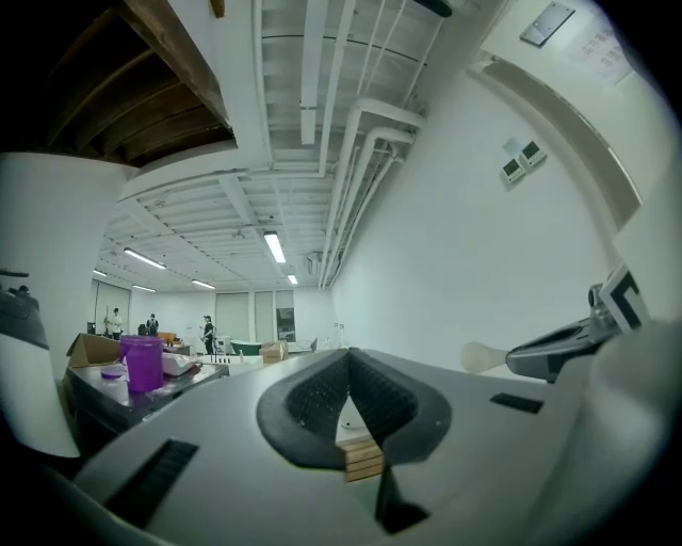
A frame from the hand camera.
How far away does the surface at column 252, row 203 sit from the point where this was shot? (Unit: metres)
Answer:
1.91 m.
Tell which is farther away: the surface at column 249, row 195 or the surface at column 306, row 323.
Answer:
The surface at column 306, row 323.
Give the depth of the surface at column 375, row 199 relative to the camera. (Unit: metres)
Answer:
1.80 m.
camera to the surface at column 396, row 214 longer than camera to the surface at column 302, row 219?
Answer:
Nope.
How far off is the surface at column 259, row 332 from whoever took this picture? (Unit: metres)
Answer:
4.52 m.
